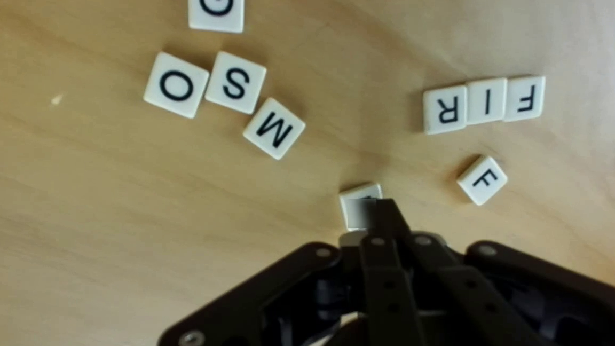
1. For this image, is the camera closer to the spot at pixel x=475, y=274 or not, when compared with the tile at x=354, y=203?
Yes
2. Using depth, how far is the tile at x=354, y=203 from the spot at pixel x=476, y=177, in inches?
2.4in
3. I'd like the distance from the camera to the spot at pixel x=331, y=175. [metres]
0.172m
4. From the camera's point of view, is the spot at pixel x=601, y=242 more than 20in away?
No
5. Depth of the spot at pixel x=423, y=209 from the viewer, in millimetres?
187mm
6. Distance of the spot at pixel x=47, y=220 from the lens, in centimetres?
15.5cm
